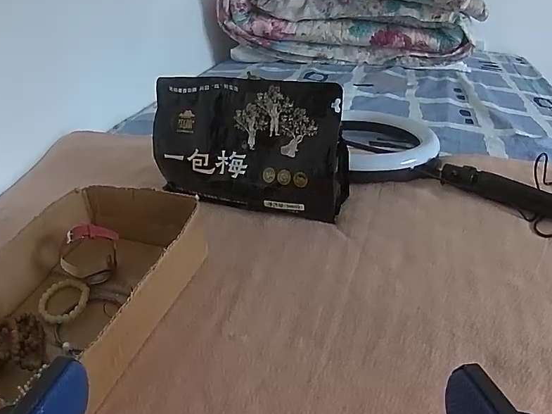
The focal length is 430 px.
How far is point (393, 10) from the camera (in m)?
1.011
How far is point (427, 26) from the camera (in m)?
1.021
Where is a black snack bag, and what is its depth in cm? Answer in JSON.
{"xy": [253, 143], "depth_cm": 48.2}
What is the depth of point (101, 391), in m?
0.292
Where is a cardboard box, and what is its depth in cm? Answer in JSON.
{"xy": [167, 267], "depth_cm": 35.4}
